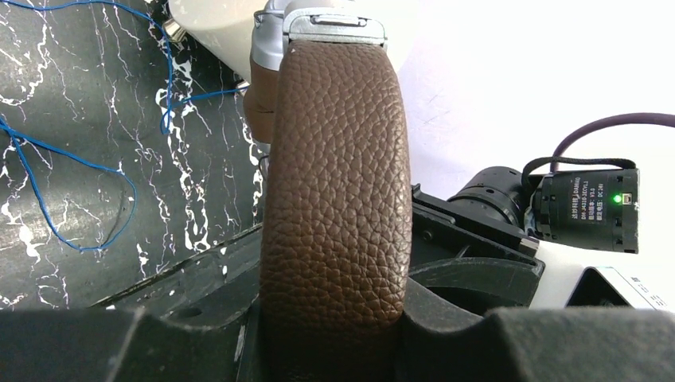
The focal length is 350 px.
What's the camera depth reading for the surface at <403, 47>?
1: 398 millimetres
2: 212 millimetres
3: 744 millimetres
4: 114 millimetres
1
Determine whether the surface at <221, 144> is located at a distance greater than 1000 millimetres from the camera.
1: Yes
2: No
2
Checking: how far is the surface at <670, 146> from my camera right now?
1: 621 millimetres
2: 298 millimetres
1
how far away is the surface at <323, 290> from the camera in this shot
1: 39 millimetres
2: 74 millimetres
2
